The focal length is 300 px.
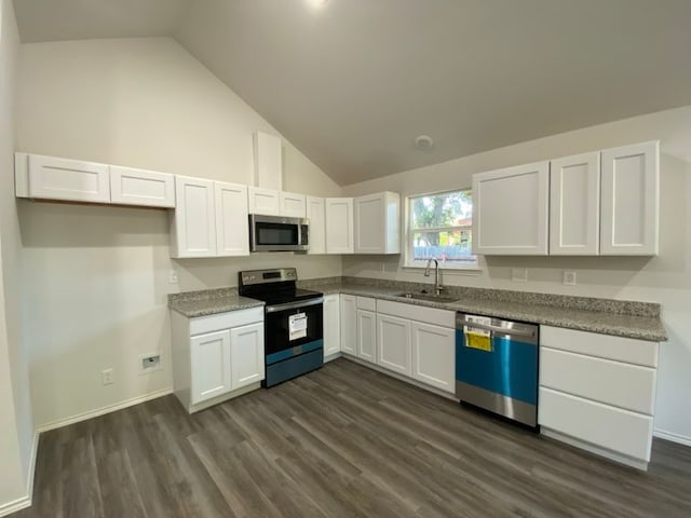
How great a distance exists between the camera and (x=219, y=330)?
2689mm

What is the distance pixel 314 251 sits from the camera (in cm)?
380

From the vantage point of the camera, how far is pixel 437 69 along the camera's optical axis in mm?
2432

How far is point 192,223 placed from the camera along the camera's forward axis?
109 inches

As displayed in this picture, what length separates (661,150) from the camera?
86.0 inches

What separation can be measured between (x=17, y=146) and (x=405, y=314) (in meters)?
3.42

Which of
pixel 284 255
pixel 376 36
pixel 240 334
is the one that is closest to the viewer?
pixel 376 36

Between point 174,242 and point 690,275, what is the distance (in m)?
4.04

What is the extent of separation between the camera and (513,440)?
2230 millimetres

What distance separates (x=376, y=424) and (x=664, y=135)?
305 centimetres

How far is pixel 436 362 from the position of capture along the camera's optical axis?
2.84m

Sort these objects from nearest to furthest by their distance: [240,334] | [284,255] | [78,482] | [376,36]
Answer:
[78,482], [376,36], [240,334], [284,255]

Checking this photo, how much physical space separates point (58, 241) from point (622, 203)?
13.7 feet

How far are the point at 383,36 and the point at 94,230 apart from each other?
282 cm

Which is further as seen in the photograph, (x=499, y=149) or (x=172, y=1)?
(x=499, y=149)

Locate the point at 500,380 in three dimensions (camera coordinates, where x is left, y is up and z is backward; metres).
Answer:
(-1.24, -0.97, -2.41)

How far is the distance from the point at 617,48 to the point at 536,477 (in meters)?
2.75

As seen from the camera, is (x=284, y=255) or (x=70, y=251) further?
(x=284, y=255)

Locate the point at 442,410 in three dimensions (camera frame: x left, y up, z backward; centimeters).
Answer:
(-85, -133, -265)

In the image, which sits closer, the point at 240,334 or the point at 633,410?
the point at 633,410

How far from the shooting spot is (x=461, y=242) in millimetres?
3328

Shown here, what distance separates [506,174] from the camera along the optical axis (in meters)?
2.58

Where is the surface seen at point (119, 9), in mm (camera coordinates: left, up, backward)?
(1715, 1895, -2285)
